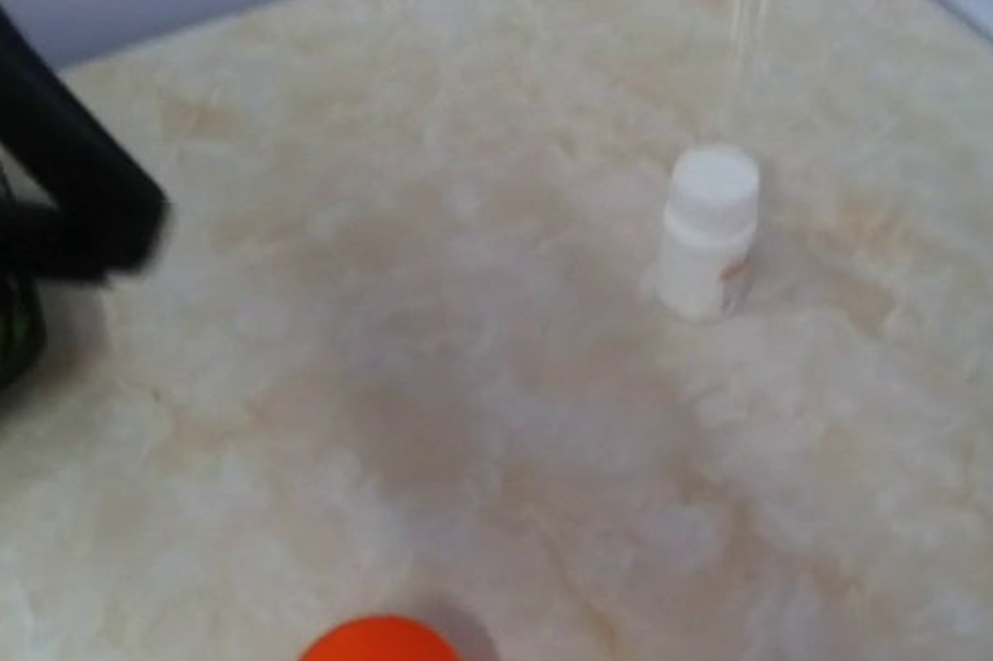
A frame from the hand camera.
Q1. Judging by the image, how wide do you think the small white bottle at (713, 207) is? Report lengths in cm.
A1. I'd estimate 3.1 cm.

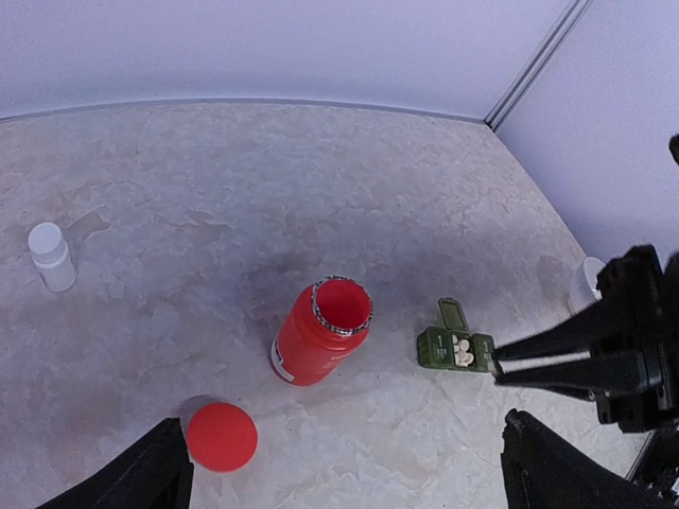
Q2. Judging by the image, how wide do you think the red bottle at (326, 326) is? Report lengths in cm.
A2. I'd estimate 4.8 cm.

